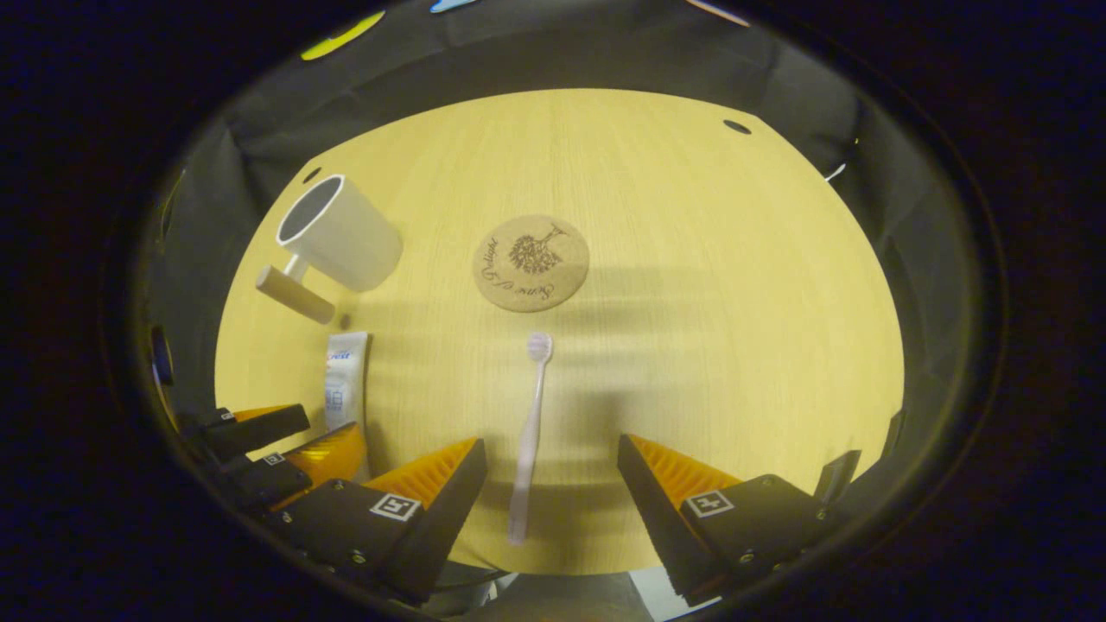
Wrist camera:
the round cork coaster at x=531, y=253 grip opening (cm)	9
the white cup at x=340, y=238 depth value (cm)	16
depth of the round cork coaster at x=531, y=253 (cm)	22
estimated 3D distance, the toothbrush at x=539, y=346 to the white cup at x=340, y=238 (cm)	18
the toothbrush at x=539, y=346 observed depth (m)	0.20
